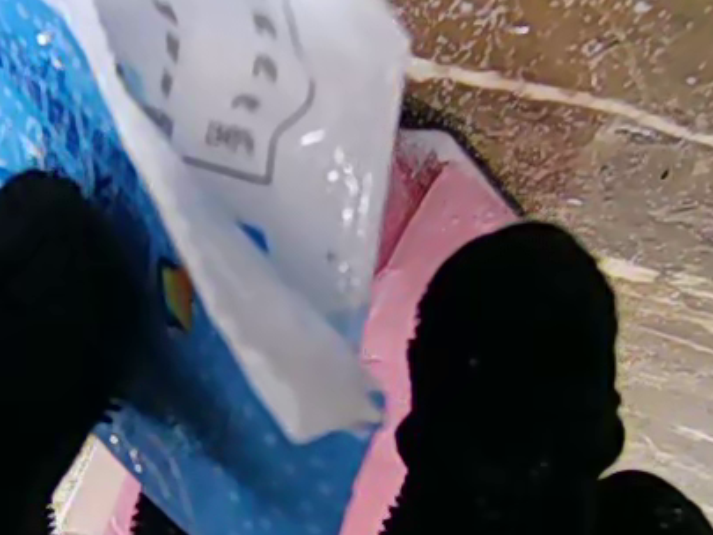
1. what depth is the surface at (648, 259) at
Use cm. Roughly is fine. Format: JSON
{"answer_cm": 22}
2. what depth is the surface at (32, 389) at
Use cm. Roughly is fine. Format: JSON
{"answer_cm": 8}
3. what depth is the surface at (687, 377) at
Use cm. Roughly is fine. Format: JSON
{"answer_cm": 28}
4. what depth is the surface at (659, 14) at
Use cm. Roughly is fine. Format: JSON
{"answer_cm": 15}
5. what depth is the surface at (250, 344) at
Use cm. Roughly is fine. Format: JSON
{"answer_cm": 9}
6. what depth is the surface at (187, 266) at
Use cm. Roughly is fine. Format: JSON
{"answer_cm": 9}
